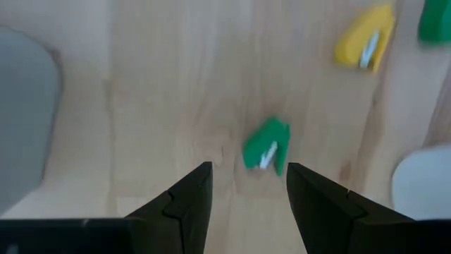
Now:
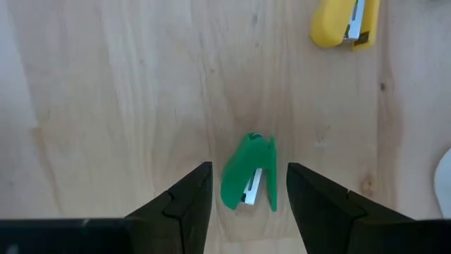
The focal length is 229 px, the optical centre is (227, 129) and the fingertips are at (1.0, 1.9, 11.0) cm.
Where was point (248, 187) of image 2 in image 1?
[264, 154]
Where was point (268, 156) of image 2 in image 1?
[282, 137]
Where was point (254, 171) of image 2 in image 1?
[270, 144]
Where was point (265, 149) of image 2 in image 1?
[281, 131]
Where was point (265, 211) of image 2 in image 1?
[270, 176]
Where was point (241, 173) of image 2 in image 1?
[261, 144]
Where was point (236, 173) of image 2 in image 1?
[257, 143]
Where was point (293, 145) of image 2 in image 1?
[301, 133]
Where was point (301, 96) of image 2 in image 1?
[315, 98]
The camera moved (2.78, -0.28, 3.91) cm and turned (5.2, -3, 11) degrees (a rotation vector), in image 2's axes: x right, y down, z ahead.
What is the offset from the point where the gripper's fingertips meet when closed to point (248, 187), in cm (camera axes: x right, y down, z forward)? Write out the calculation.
Same point in image 1: (264, 154)
Lens distortion: small
With the camera's turn undone = (264, 154) rotated by (-5.2, 3, -11) degrees = (283, 167)
Parallax in x = 283 - 248 = 35 px
Pixels from centre = 283 - 227 = 56 px
Depth = (focal length * move right - pixels from centre * move ahead) / parallax = (229 * 2.78 - 56 * 3.91) / 35 = (636.62 - 218.96) / 35 = 417.66 / 35 = 11.9 cm
Right of the camera = (x - centre x) * depth / focal length = (248 - 227) * 11.9 / 229 = 1.1 cm
Down from the camera = (y - centre y) * depth / focal length = (187 - 129) * 11.9 / 229 = 3.0 cm
Offset = (right, down, depth) - fingertips = (1.1, 3.0, 11.9) - (1.0, 1.9, 11.0) = (0.1, 1.1, 0.9) cm
Between the fingers? maybe
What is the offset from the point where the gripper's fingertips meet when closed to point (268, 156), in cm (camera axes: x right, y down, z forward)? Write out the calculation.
Same point in image 1: (282, 137)
Lens distortion: small
With the camera's turn undone = (282, 137) rotated by (-5.2, 3, -11) degrees = (298, 146)
Parallax in x = 298 - 268 = 30 px
Pixels from centre = 298 - 227 = 71 px
Depth = (focal length * move right - pixels from centre * move ahead) / parallax = (229 * 2.78 - 71 * 3.91) / 30 = (636.62 - 277.61) / 30 = 359.01 / 30 = 12.0 cm
Right of the camera = (x - centre x) * depth / focal length = (268 - 227) * 12.0 / 229 = 2.1 cm
Down from the camera = (y - centre y) * depth / focal length = (156 - 129) * 12.0 / 229 = 1.4 cm
Offset = (right, down, depth) - fingertips = (2.1, 1.4, 12.0) - (1.0, 1.9, 11.0) = (1.1, -0.5, 1.0) cm
Between the fingers? maybe
